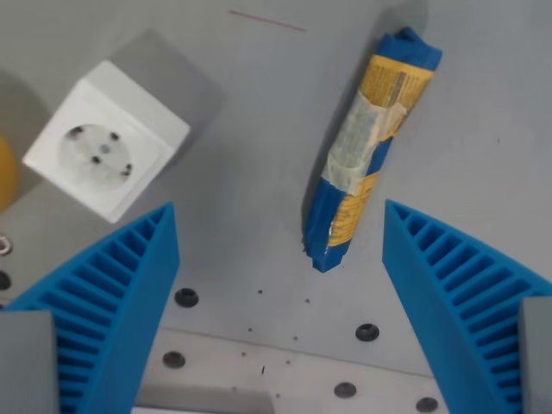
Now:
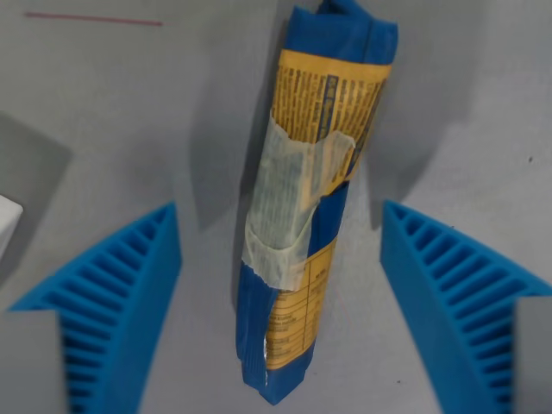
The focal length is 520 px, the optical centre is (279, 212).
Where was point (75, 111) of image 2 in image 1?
[240, 72]
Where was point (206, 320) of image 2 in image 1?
[282, 220]
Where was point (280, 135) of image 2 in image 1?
[364, 102]
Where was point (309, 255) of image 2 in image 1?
[366, 175]
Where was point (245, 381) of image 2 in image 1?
[308, 255]
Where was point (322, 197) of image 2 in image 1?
[380, 142]
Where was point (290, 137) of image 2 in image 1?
[371, 103]
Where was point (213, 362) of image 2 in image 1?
[279, 250]
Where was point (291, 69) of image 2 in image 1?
[378, 66]
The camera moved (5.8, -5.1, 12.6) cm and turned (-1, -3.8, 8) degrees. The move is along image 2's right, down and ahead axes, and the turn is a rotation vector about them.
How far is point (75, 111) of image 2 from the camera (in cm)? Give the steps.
Match in image 1: (240, 72)
Lens distortion: small
With the camera's turn undone = (240, 72) rotated by (1, 3.8, -8) degrees = (255, 67)
Disparity in x = 255 - 75 = 180 px
Pixels from centre = 255 - 279 = -24 px
Depth = (focal length * move right - pixels from centre * move ahead) / disparity = (520 * 5.8 - (-24) * 12.6) / 180 = (3016 - (-302.4)) / 180 = 3318.4 / 180 = 18.4 cm
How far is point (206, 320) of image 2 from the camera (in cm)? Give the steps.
Match in image 1: (282, 220)
Lens distortion: small
With the camera's turn undone = (282, 220) rotated by (1, 3.8, -8) degrees = (317, 208)
Disparity in y = 208 - 320 = -112 px
Pixels from centre = 208 - 212 = -4 px
Depth = (focal length * move down - pixels from centre * move ahead) / disparity = (520 * (-5.1) - (-4) * 12.6) / (-112) = (-2652 - (-50.4)) / (-112) = -2601.6 / (-112) = 23.2 cm
